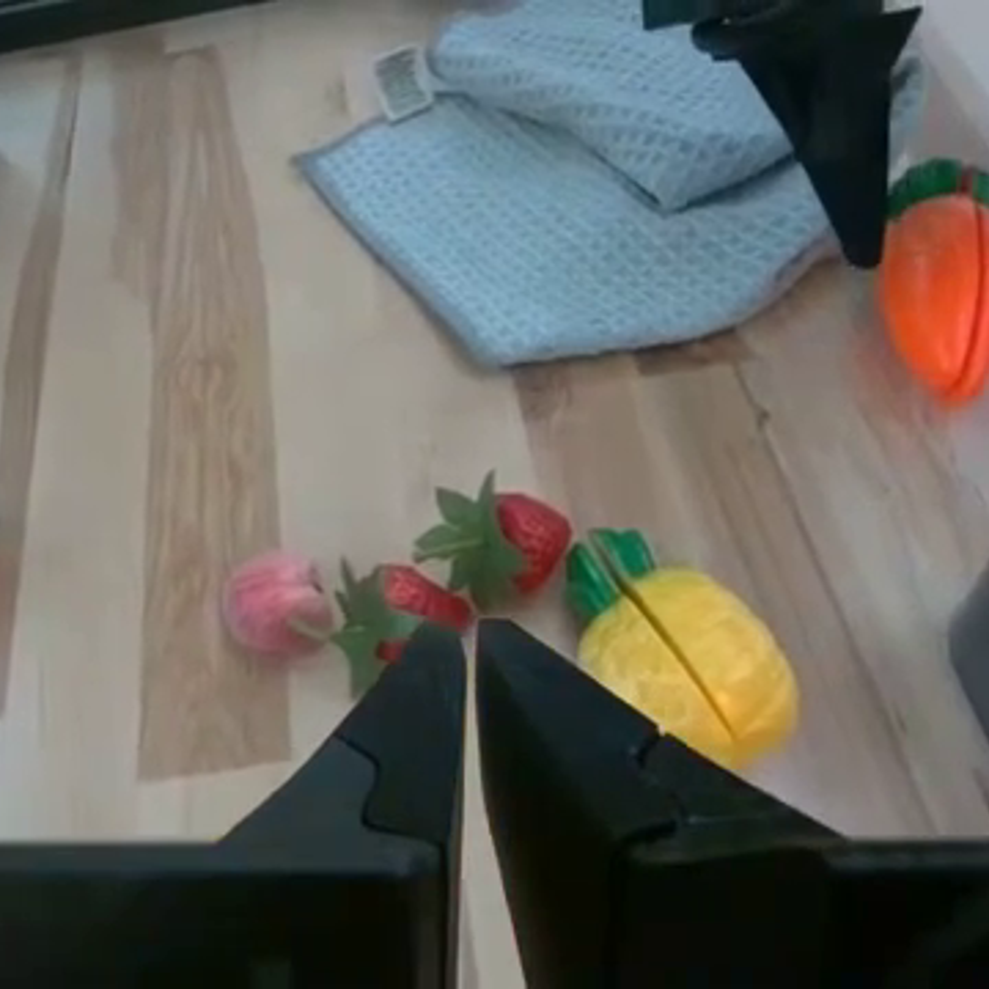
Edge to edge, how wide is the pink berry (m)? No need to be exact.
0.03
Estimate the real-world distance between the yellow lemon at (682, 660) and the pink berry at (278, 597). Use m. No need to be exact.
0.11
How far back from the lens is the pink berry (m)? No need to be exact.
0.26
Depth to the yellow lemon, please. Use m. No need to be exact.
0.21
